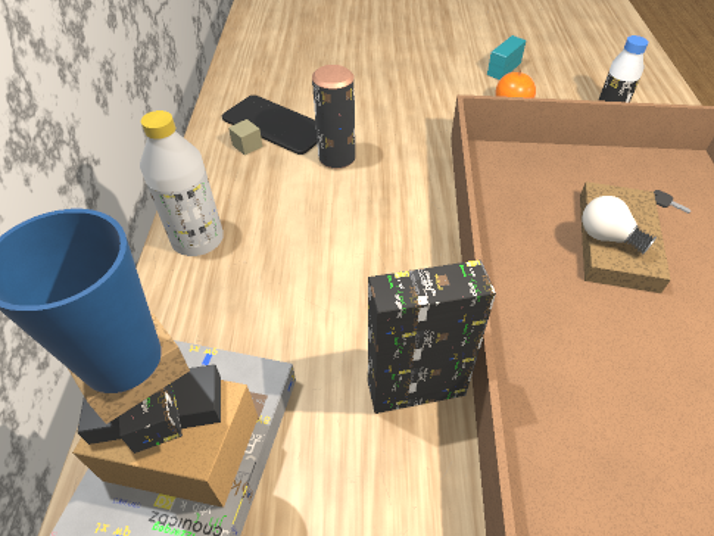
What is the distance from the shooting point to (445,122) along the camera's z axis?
2.771 feet

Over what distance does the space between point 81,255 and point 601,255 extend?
0.535 metres

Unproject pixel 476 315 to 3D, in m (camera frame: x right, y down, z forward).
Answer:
(0.097, 0.039, 0.432)

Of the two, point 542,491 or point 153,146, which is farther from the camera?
point 153,146

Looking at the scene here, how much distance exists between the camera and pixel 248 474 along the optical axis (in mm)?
465

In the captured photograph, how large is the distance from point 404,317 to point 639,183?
519 mm

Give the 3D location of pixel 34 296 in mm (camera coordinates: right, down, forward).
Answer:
(-181, 16, 321)

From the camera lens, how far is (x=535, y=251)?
66.4 cm

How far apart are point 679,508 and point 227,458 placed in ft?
1.293

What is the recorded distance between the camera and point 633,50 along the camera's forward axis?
2.478 ft

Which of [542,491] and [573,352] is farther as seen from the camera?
[573,352]

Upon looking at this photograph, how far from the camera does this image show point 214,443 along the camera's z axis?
0.419 m

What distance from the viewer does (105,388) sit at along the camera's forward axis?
1.133ft

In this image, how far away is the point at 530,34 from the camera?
103.2cm

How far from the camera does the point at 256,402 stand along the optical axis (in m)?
0.508

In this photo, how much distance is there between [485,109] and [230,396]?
0.544m

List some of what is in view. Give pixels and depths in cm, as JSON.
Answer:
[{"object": "cup", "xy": [87, 321], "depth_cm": 28.7}, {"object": "box", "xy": [426, 333], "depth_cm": 43.7}, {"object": "bottle", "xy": [178, 187], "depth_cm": 59.0}, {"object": "can", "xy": [334, 115], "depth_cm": 70.2}]
